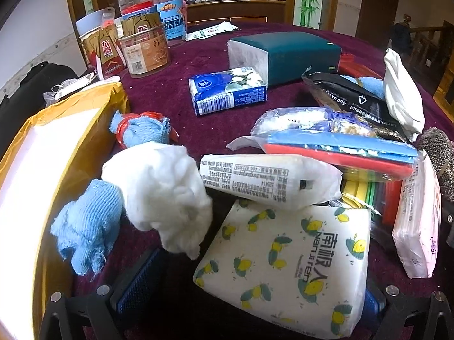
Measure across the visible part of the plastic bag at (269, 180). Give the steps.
Real size ≈ 2.3 cm
Edges: (269, 205), (271, 155)
Apparent size = √((271 - 269)² + (205 - 155)²) = 50 px
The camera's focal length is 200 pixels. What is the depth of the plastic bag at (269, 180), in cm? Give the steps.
Distance from the camera = focal length · real size / apparent size = 200 · 2.3 / 50 = 9.2 cm
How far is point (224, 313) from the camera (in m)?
0.093
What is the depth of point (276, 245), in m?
0.088
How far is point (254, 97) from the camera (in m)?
0.182
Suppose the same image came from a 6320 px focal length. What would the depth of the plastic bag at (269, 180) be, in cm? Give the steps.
Distance from the camera = focal length · real size / apparent size = 6320 · 2.3 / 50 = 290.7 cm
